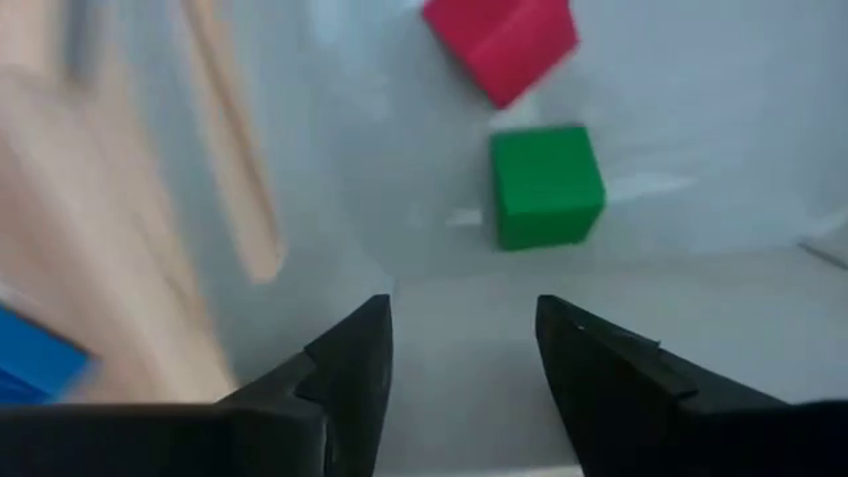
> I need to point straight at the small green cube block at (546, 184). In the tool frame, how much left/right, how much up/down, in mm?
Shift 26 mm right and 25 mm up.
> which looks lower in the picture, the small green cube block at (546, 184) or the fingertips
In the picture, the fingertips appear lower than the small green cube block at (546, 184).
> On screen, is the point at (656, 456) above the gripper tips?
No.
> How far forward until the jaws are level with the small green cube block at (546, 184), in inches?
Around 1.5 in forward.
